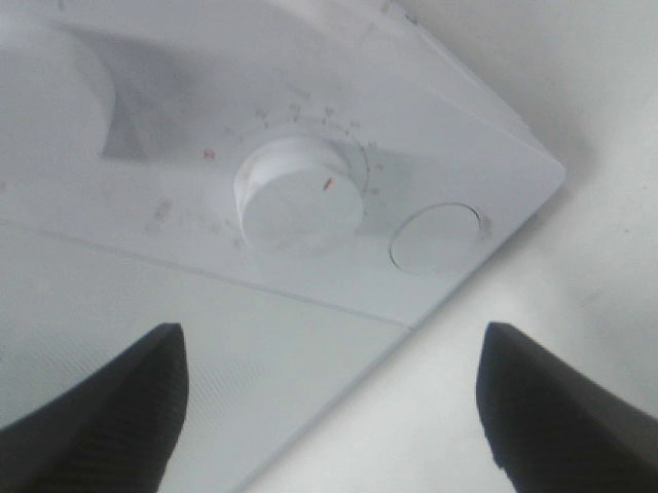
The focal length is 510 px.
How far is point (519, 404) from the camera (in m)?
0.10
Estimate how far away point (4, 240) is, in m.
0.15
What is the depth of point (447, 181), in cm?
17.3
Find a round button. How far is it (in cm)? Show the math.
Location: (437, 236)
Edges: (401, 267), (470, 208)
Apparent span = √((470 − 401)² + (267 − 208)²) = 91 px
Real span ≈ 3.5 cm
Depth = focal length × real span ÷ apparent span = 510 × 3.5 ÷ 91 = 19.6 cm
